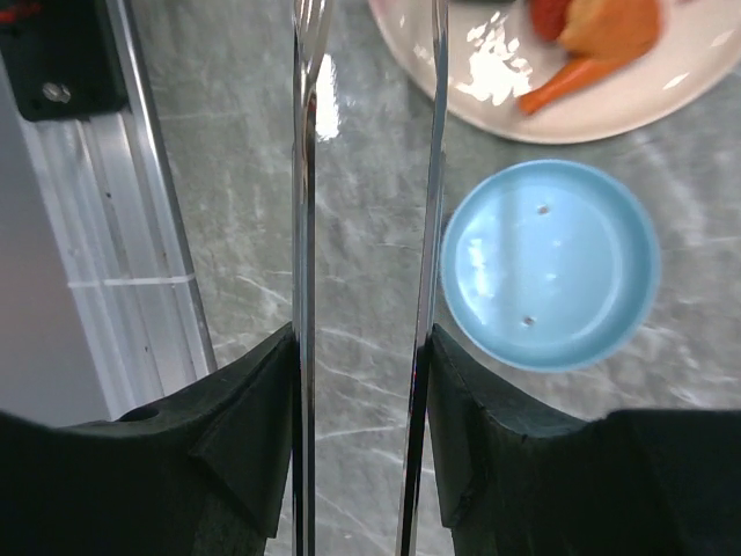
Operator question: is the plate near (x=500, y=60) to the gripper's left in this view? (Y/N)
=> N.
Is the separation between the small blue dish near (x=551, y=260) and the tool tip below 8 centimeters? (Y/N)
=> N.
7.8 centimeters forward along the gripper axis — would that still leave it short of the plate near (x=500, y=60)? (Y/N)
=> Y.
